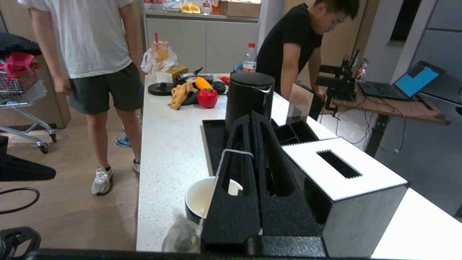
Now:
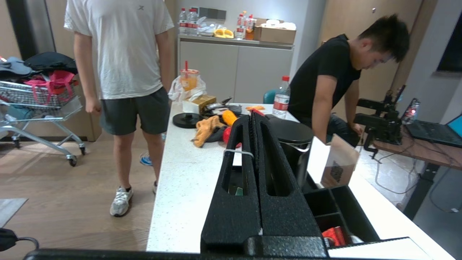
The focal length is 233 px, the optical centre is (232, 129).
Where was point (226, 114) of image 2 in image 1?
[199, 80]
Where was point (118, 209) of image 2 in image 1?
[100, 188]
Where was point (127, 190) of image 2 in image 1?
[106, 169]
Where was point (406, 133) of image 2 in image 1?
[360, 91]
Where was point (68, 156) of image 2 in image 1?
[38, 143]
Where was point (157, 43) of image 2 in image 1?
[122, 17]
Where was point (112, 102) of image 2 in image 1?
[81, 81]
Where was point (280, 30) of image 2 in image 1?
[245, 3]
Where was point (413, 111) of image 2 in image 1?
[363, 70]
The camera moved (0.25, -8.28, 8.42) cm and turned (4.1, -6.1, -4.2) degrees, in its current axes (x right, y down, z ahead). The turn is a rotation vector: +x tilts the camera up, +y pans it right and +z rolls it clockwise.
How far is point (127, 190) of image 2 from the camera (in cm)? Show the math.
In image 1: (106, 169)
Lens distortion: small
Without the rotation = (106, 169) rotated by (-4.1, 6.1, 4.2) degrees = (132, 176)
Shift in y = 176 - 190 = -14 px
Pixels from centre = 176 - 129 = 47 px
Depth = (focal length · move down - pixels from centre · move ahead) / shift = (233 · (-8.28) - 47 · 8.42) / (-14) = (-1929.24 - 395.74) / (-14) = -2324.98 / (-14) = 166.1 cm
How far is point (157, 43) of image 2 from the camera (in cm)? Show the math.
In image 1: (122, 17)
Lens distortion: small
Without the rotation = (122, 17) rotated by (-4.1, 6.1, 4.2) degrees = (161, 35)
Shift in y = 35 - 43 = -8 px, too small to triangulate
Depth ≈ 135.4 cm
